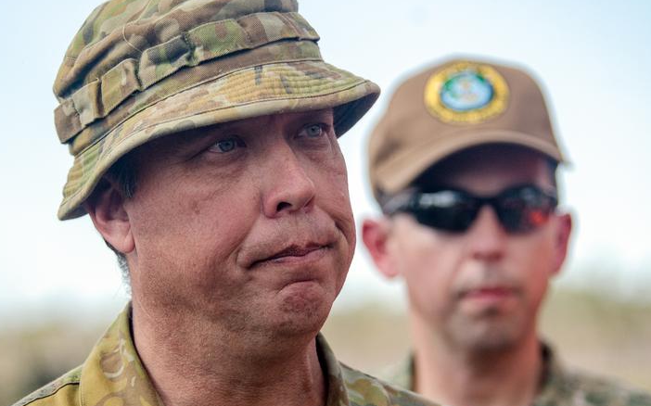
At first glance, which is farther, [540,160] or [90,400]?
[540,160]

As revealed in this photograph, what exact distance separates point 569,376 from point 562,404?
0.63 feet

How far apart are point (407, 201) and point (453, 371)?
0.83 m

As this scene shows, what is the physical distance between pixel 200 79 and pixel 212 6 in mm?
211

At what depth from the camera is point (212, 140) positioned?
3308 millimetres

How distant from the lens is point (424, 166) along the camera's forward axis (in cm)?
598

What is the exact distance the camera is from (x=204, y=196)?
329 cm

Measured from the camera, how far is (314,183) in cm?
335

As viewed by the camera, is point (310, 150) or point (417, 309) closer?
point (310, 150)

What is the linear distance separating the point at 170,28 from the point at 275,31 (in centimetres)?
28

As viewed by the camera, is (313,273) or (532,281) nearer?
(313,273)

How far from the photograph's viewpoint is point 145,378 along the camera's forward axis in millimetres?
3380

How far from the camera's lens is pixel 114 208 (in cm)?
354

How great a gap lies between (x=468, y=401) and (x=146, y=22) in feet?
10.7

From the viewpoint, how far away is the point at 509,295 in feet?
19.3

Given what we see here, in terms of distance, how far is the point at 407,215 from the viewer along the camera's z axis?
6.11 meters

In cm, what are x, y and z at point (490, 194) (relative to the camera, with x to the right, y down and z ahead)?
(75, -4, 589)

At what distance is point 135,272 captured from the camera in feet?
11.5

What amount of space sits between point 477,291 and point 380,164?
866mm

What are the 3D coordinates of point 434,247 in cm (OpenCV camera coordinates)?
(50, 21, 596)

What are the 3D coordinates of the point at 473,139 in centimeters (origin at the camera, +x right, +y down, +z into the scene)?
(67, -29, 593)
